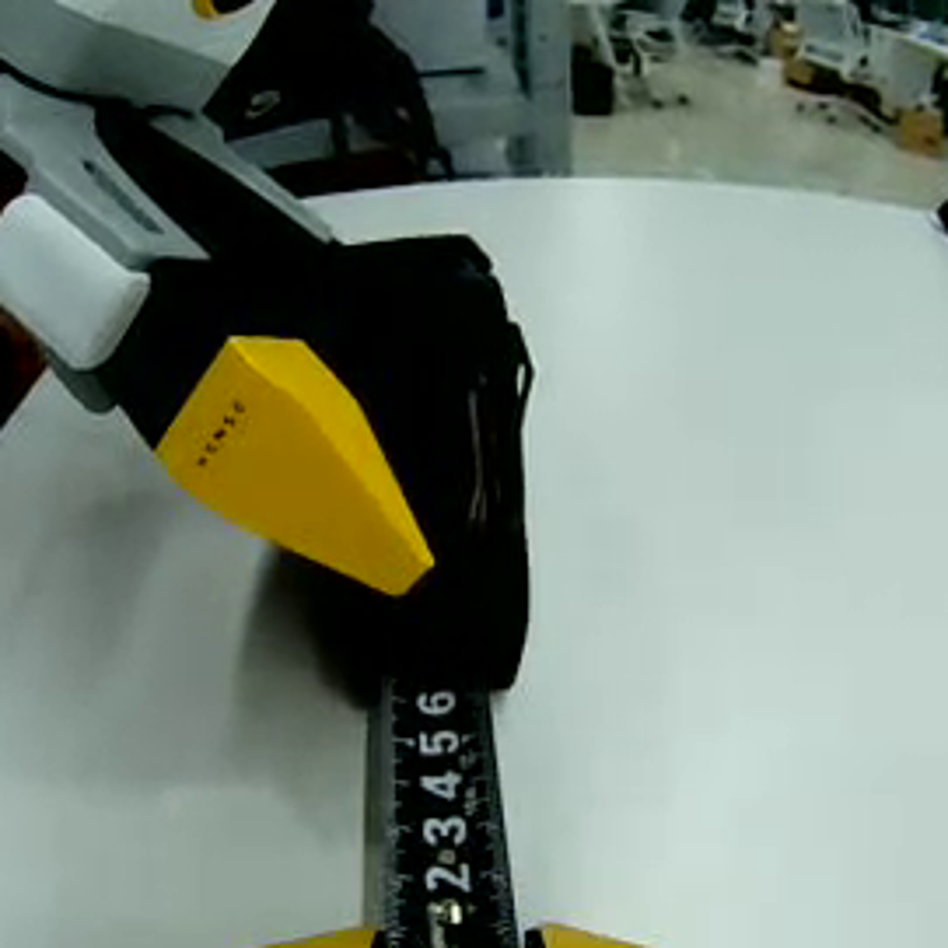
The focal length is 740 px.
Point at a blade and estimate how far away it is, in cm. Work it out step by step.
Location: (442, 844)
Edge pixels: (379, 848), (504, 836)
Apparent size = √((504 - 379)² + (848 - 836)²) = 126 px
Actual size ≈ 2.2 cm
Distance = focal length × actual size / apparent size = 740 × 2.2 / 126 = 12.9 cm
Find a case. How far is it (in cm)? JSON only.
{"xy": [442, 449], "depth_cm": 14.4}
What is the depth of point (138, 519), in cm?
22.7
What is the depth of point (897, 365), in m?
0.261
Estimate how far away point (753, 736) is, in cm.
15.9
